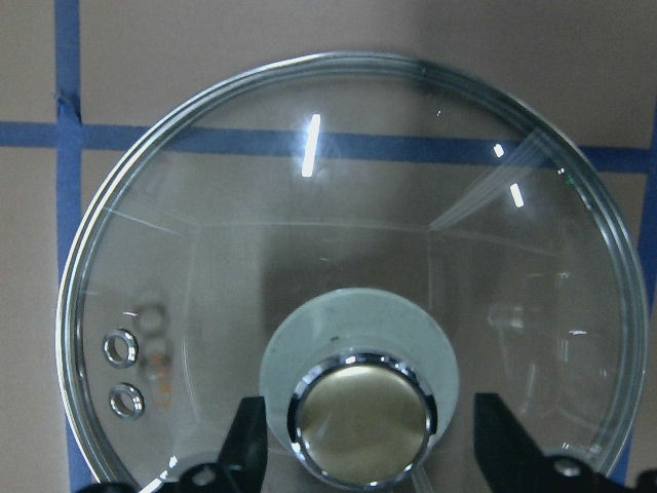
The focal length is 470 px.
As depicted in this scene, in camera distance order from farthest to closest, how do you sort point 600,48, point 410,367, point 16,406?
point 16,406 > point 600,48 > point 410,367

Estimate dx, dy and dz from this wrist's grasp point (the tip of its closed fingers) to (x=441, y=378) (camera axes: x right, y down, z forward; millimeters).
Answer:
(24, -14, -2)

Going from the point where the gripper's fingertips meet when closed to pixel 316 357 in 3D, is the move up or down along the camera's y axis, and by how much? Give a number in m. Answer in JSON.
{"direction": "up", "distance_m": 0.025}

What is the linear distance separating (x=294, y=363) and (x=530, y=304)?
10.6cm

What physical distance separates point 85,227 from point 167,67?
0.072 meters

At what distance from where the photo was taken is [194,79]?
185mm

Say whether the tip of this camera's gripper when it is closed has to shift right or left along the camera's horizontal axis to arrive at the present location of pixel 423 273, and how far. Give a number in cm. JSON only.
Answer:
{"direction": "right", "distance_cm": 2.5}

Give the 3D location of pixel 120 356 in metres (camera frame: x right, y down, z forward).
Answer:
(-0.090, 0.047, 0.201)

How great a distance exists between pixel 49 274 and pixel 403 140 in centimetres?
15.5

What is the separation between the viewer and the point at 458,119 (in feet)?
0.612

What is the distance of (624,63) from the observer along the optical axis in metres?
0.184

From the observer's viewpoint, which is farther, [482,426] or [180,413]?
[180,413]

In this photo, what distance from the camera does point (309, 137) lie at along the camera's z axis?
188 millimetres

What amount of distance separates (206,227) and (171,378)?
0.067 metres

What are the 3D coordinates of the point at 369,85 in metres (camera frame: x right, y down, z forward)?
(0.014, -0.062, 0.185)

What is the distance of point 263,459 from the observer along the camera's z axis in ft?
0.477

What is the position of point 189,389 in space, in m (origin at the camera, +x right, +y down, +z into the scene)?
(-0.061, 0.062, 0.203)

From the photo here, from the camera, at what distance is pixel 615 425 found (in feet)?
0.666

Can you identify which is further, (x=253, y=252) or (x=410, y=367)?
(x=253, y=252)

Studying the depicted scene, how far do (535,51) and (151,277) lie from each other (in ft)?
0.582

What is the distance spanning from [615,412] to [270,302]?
15.5 cm

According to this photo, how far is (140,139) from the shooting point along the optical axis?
0.188 meters

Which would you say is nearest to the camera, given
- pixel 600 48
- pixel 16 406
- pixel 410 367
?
pixel 410 367

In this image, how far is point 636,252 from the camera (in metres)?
0.194

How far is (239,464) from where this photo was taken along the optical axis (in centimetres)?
11.5

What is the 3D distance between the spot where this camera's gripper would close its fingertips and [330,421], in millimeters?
28

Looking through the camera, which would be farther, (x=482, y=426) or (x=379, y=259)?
(x=379, y=259)
